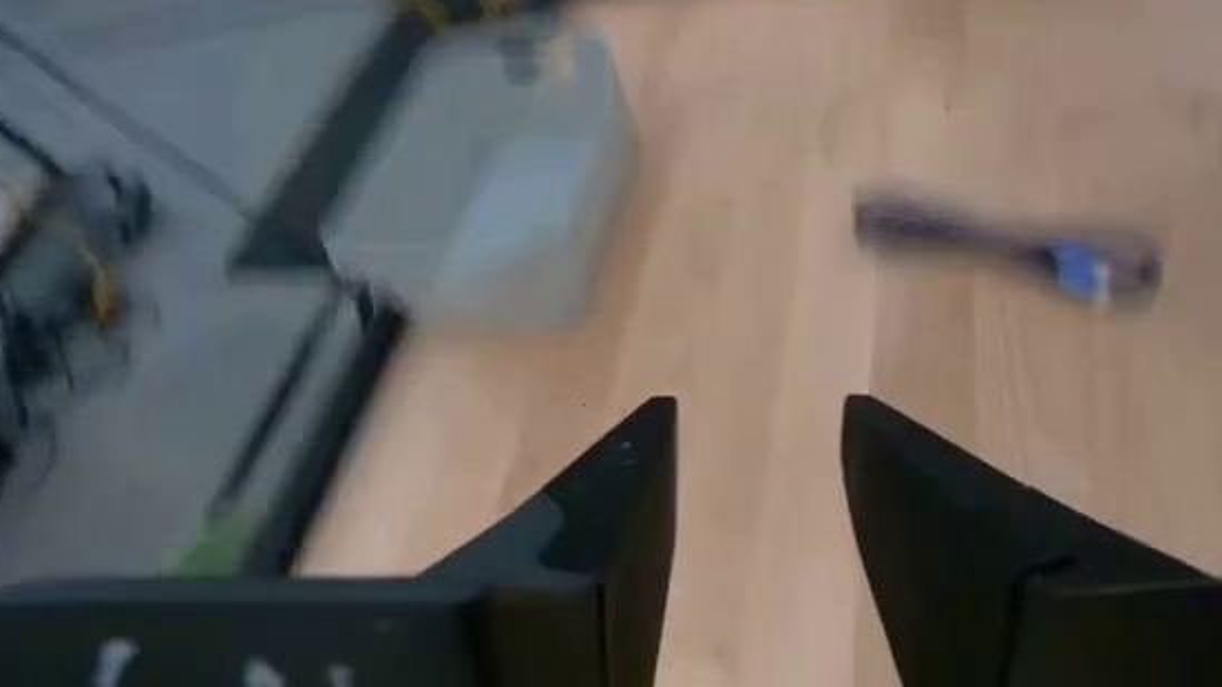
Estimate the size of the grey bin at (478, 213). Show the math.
Real size ≈ 21.0 cm
Edges: (428, 319), (584, 34)
Apparent size = √((584 − 428)² + (319 − 34)²) = 325 px
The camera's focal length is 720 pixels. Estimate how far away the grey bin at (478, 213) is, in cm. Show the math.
Depth = focal length × real size ÷ apparent size = 720 × 21.0 ÷ 325 = 46.5 cm
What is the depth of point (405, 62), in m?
2.44
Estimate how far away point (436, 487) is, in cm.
40.2
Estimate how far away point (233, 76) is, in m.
2.81
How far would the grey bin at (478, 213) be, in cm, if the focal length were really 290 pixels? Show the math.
Depth = focal length × real size ÷ apparent size = 290 × 21.0 ÷ 325 = 18.7 cm
